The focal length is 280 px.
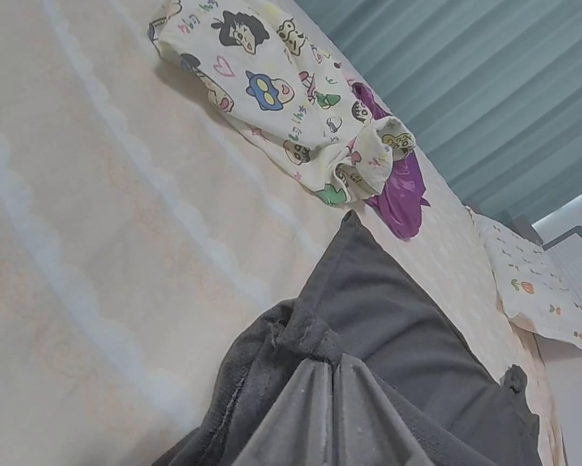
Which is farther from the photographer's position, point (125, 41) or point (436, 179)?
point (436, 179)

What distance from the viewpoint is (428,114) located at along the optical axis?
1336mm

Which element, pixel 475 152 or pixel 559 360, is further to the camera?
pixel 475 152

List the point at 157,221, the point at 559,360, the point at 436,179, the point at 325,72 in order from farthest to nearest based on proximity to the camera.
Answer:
the point at 436,179, the point at 559,360, the point at 325,72, the point at 157,221

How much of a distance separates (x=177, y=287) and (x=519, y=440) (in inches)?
20.35

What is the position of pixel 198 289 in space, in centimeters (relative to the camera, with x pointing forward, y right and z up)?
(14.9, -5.0, -3.1)

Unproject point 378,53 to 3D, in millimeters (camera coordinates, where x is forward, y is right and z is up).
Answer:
(1297, 451, 980)

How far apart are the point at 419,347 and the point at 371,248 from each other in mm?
111

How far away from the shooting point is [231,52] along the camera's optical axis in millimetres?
226

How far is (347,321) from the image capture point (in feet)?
0.675

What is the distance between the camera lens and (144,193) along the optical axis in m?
0.155

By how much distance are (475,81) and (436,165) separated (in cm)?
51.6

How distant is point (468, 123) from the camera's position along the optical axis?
1259mm

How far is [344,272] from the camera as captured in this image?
23.7 cm

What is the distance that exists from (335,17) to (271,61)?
1.465 metres

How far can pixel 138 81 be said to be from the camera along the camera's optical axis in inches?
7.52

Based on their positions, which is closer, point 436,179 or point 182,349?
point 182,349

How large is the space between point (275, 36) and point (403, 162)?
0.256 meters

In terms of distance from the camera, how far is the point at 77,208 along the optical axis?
123 millimetres

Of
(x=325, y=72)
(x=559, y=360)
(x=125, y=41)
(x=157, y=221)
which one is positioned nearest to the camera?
(x=157, y=221)

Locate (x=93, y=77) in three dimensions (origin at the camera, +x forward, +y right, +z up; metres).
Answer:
(0.161, -0.143, 0.106)

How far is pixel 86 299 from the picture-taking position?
4.27 inches

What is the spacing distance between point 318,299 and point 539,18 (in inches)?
69.49
